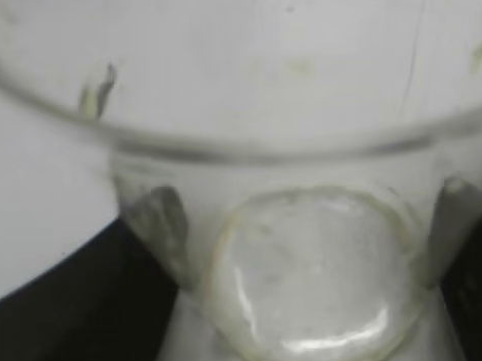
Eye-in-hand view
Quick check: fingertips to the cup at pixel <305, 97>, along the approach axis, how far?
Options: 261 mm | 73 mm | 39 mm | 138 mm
73 mm
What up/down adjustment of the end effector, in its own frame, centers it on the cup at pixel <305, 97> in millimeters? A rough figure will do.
up 3 mm
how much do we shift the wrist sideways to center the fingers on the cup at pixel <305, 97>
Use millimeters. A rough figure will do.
left 1 mm
